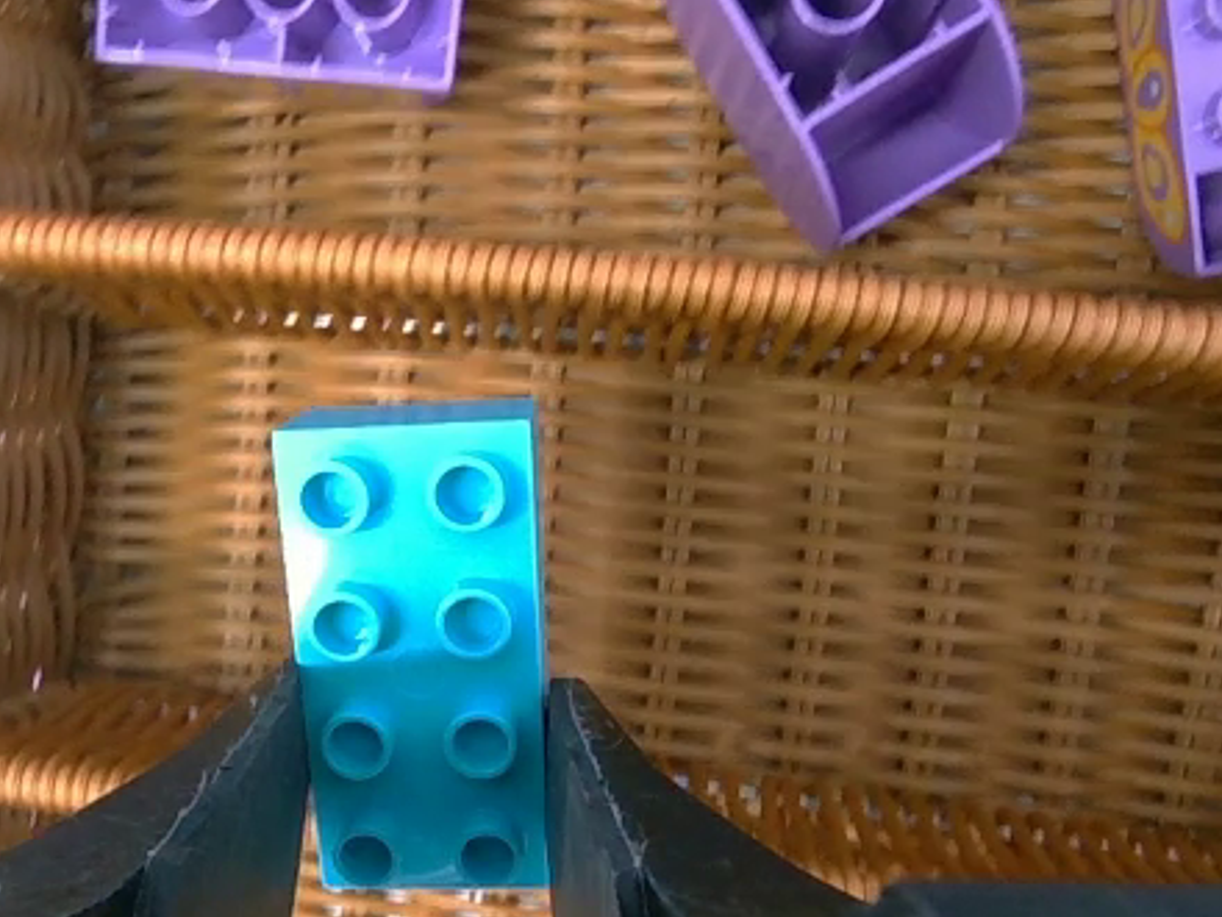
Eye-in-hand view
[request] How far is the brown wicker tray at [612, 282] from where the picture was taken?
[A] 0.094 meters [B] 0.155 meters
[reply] [B] 0.155 meters
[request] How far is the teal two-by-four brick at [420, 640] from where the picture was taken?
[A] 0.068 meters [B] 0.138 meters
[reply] [B] 0.138 meters
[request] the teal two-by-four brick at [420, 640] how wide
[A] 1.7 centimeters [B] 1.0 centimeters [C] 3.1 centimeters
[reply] [C] 3.1 centimeters
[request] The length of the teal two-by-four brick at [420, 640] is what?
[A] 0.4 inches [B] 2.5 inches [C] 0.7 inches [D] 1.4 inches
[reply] [B] 2.5 inches
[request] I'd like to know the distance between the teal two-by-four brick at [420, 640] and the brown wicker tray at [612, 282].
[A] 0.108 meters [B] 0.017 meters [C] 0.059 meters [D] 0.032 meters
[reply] [C] 0.059 meters
